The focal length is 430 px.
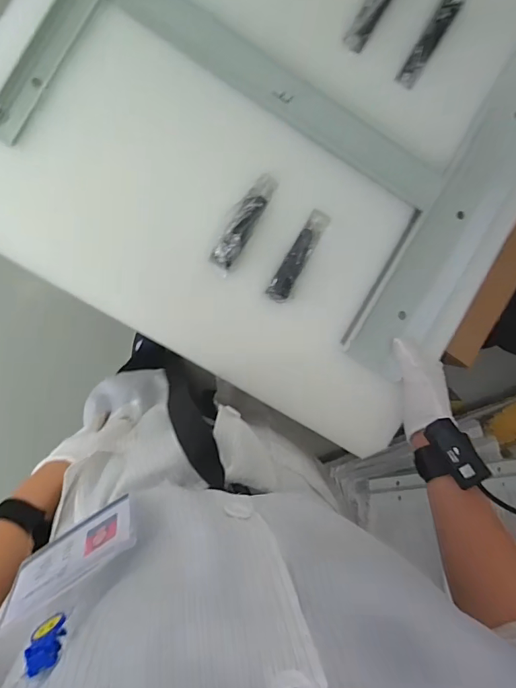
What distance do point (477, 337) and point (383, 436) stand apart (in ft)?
0.791

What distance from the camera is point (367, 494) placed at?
1.267 metres

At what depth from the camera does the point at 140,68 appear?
49.4 cm

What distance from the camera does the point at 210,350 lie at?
0.549 meters

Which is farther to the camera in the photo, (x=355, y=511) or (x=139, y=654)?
(x=355, y=511)

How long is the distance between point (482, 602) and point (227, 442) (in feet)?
0.970

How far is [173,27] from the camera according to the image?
0.493 metres

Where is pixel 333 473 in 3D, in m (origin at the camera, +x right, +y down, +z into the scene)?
(0.228, 0.395, 1.334)

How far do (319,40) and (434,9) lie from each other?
0.159 metres

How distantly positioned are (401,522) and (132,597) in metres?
1.145

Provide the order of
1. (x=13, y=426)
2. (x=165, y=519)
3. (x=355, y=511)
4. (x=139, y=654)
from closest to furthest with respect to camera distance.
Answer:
(x=139, y=654)
(x=165, y=519)
(x=355, y=511)
(x=13, y=426)

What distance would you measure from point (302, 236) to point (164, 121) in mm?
216

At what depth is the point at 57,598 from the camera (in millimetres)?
256

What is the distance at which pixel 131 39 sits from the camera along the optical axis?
0.486m

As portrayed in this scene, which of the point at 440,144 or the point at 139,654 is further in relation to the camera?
the point at 440,144

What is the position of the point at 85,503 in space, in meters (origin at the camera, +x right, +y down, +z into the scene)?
(-0.164, 0.152, 0.410)

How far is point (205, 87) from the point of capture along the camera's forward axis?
1.674ft

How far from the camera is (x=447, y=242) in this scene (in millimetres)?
567

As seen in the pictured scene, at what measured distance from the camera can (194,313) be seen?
54.6 cm

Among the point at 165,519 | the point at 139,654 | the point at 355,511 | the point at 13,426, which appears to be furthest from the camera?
the point at 13,426

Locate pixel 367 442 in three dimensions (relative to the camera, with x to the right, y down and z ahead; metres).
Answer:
(0.143, 0.129, 0.575)

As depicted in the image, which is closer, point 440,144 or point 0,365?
point 440,144

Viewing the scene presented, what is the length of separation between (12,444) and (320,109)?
1.491m
